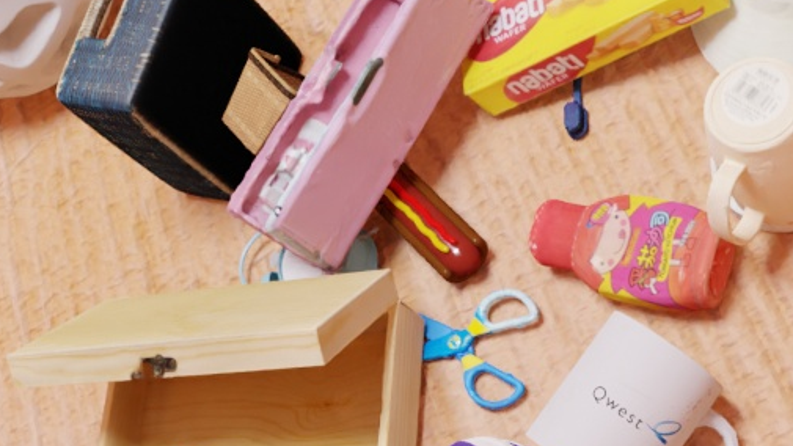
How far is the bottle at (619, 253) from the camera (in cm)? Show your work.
Endpoints: (529, 231), (733, 267)
Real span ~ 13.9 cm
Apparent span = sqrt((733 - 529)**2 + (267 - 231)**2) = 207 px
Focal length ~ 1440 px
Distance = focal length * real span / apparent span = 1440 * 13.9 / 207 = 96.7 cm
